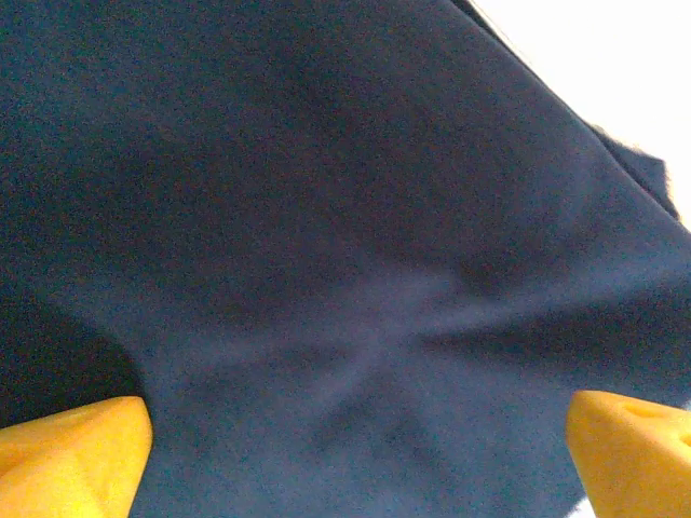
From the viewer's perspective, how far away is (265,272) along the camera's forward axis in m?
0.106

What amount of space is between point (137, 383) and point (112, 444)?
0.018 m

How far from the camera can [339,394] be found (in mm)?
116

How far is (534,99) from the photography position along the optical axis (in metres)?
0.132

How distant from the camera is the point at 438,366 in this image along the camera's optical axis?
0.128 meters

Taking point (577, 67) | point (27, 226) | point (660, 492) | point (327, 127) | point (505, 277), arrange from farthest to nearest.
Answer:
point (577, 67) > point (505, 277) > point (327, 127) > point (27, 226) > point (660, 492)

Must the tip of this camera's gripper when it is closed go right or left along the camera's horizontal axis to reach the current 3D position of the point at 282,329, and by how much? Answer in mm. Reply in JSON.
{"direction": "left", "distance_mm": 19}

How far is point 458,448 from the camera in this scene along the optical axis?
12.9 cm

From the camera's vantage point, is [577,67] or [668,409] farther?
[577,67]

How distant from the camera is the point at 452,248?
0.409ft

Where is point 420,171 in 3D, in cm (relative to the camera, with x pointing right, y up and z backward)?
(2.0, 2.5, -11.9)

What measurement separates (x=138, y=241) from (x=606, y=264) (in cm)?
14.8

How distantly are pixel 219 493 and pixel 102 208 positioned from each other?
75 millimetres

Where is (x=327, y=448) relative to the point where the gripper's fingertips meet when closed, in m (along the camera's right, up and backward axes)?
(-0.008, -0.018, -0.021)

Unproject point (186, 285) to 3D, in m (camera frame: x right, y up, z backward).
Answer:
(-0.039, -0.006, -0.100)

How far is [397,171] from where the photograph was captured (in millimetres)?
117

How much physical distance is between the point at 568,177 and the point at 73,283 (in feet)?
0.471

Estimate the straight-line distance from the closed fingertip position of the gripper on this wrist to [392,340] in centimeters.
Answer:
3.2

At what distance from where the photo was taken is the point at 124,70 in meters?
0.093

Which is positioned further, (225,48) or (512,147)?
(512,147)

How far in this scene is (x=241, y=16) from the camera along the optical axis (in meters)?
0.100

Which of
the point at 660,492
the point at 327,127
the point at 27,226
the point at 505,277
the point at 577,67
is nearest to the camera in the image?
the point at 660,492

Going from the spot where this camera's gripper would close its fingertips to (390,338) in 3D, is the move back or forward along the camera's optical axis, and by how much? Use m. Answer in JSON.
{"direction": "forward", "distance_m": 0.028}

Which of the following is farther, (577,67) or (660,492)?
(577,67)

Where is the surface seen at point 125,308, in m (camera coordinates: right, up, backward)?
(-0.051, -0.011, -0.095)

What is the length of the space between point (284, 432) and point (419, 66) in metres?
0.106

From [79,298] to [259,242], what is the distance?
0.042 meters
